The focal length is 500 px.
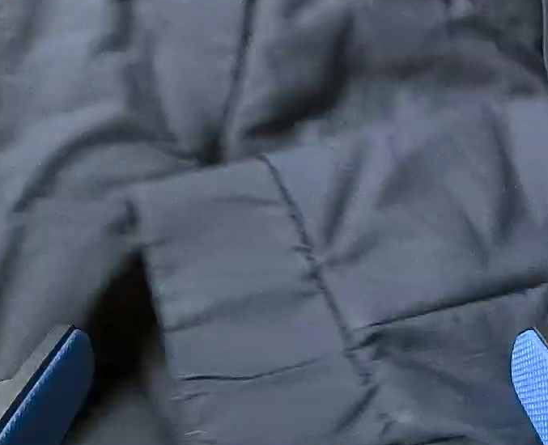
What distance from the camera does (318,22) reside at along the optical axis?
0.570 ft

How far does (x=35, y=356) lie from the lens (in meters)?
0.09

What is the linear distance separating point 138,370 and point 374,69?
0.13m

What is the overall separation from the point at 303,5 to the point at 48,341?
14.7 centimetres

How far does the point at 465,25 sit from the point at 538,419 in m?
0.17

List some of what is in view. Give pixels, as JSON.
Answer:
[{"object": "large navy puffer jacket", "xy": [295, 127]}]

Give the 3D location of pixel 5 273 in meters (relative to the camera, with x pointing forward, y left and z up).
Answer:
(0.119, 0.072, -0.015)

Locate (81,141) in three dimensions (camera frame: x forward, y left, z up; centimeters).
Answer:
(14.1, 5.8, 2.4)

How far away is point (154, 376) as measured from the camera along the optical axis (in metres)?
0.12

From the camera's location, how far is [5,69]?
156 millimetres

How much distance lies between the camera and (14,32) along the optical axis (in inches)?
6.36

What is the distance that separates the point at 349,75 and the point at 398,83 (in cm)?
1.9

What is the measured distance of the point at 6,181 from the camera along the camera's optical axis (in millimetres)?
133

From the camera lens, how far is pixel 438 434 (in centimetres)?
10.2

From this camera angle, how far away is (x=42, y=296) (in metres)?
0.12
